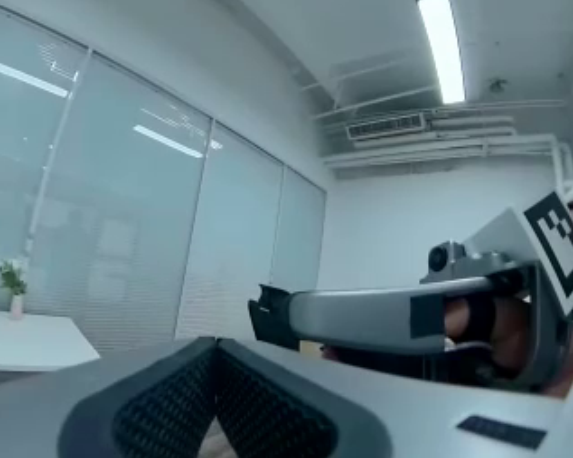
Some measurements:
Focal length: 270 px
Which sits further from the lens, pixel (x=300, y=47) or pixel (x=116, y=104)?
Pixel (x=300, y=47)
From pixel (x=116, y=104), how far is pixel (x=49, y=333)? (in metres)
Approximately 1.36 m
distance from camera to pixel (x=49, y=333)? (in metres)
Approximately 0.85 m
